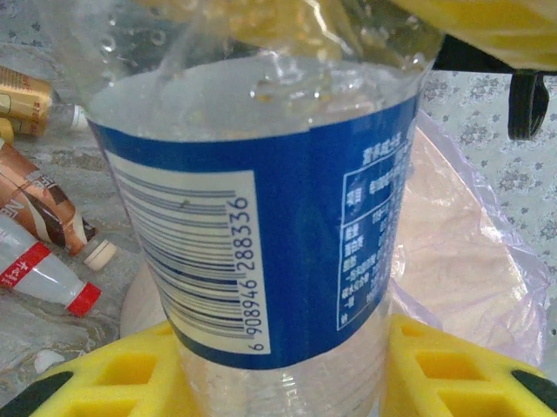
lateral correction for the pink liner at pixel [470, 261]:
Right.
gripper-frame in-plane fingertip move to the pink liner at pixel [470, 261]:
16.8 cm to the right and 10.5 cm down.
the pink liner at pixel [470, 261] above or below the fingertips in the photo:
Above.
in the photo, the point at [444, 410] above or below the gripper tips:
Below.
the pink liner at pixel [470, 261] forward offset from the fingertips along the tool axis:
19.2 cm.
